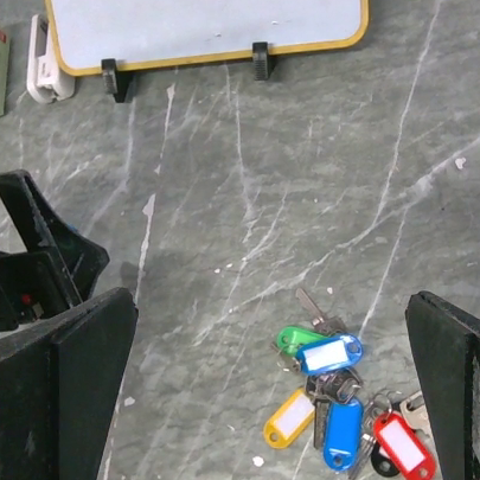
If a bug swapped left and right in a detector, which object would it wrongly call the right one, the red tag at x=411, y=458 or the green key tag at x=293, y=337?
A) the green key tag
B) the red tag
A

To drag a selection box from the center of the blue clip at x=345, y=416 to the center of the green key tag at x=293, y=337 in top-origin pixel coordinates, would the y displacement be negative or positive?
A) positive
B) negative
B

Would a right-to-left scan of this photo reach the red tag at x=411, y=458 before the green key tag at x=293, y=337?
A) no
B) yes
B

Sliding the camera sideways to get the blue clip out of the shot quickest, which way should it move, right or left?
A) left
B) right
A

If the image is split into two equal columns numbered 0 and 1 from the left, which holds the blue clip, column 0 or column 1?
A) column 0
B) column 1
B

